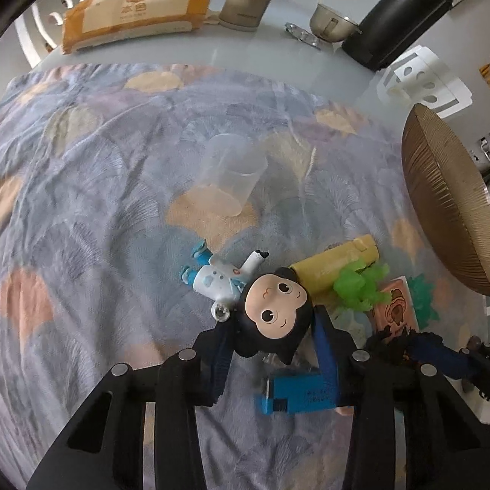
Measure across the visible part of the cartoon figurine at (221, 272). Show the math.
Physical size ~ 3.0 cm
Endpoints: (192, 254), (244, 287)
Apparent size = sqrt((244 - 192)**2 + (287 - 254)**2) = 62 px
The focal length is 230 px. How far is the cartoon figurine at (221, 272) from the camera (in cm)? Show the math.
Depth = focal length * physical size / apparent size = 230 * 3.0 / 62 = 11.1 cm
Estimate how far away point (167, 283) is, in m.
0.117
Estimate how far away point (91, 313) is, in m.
0.093
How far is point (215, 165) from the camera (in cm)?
14.9
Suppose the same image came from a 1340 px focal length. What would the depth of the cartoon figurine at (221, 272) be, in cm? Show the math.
Depth = focal length * physical size / apparent size = 1340 * 3.0 / 62 = 64.8 cm
